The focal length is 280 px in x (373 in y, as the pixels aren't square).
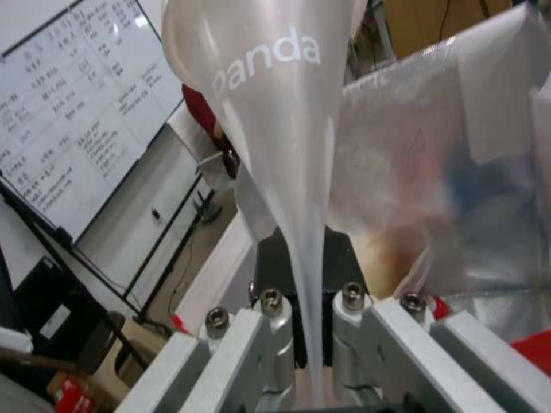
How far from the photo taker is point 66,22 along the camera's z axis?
5.890 feet

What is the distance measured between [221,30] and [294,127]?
5.1 cm

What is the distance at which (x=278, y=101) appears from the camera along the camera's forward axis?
0.12 m

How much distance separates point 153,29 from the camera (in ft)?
7.18

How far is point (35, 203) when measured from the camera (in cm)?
171.3

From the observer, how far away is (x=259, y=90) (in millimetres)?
124

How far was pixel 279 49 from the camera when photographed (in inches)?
4.80

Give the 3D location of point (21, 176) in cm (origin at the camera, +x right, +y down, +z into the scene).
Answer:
(-153.5, -16.0, 166.2)

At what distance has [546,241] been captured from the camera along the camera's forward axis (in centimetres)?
26.4

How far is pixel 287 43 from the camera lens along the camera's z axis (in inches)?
4.80

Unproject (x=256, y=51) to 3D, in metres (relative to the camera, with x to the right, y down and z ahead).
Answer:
(-0.008, -0.054, 0.124)

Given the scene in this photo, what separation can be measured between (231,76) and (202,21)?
1.11 inches

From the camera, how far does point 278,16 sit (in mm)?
124

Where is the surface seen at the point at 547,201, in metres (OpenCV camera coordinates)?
(0.243, -0.007, 0.246)

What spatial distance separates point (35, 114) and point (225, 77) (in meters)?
2.19
